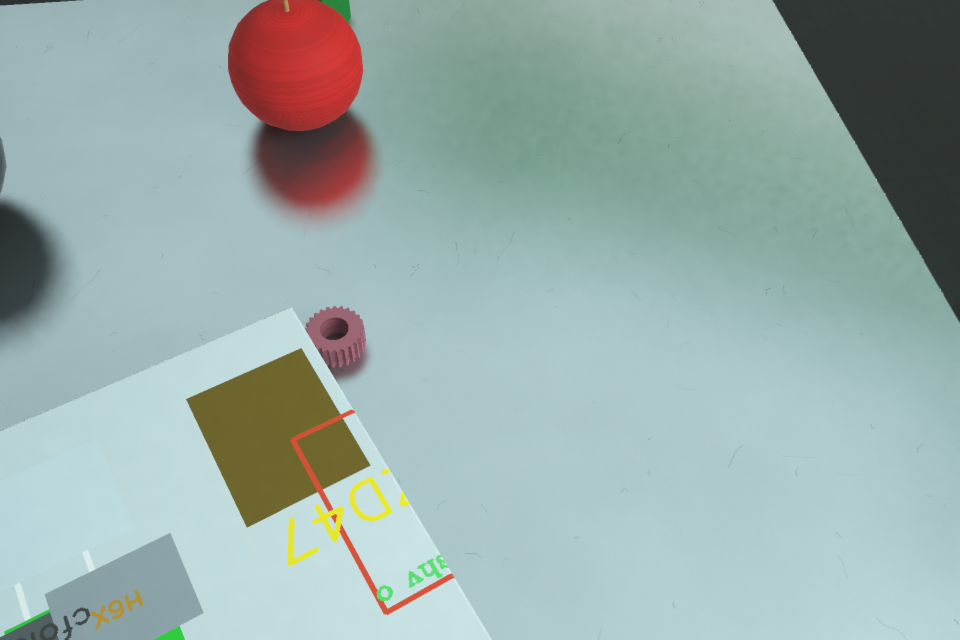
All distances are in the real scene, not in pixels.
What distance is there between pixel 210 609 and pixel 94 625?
0.102ft

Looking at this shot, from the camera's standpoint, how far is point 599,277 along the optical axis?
1.325 feet

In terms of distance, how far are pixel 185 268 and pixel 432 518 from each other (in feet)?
0.541

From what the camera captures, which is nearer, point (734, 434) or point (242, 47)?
point (734, 434)

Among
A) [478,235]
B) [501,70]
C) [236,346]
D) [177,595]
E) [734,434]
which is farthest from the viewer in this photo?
[501,70]

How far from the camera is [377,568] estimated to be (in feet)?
0.851

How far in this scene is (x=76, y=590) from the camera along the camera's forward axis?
255mm

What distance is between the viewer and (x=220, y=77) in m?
0.488

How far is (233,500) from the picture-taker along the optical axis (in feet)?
0.893

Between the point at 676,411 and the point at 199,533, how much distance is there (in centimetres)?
18.8

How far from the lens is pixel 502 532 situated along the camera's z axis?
328mm

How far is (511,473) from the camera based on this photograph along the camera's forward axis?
34.3 centimetres

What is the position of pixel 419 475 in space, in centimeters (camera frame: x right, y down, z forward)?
(-2.3, 5.8, 34.2)

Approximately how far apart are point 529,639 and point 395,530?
0.237 ft

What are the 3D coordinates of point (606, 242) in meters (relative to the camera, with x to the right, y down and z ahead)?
(0.058, -0.035, 0.417)

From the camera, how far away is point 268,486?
0.275 meters

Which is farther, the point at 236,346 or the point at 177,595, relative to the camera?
the point at 236,346

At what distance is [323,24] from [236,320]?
0.146m

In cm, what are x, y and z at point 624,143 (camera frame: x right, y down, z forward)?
(7.3, -8.9, 45.9)

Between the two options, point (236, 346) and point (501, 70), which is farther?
point (501, 70)

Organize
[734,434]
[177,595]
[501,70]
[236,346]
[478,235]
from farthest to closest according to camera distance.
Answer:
[501,70], [478,235], [734,434], [236,346], [177,595]

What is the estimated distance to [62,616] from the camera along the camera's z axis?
25.0cm
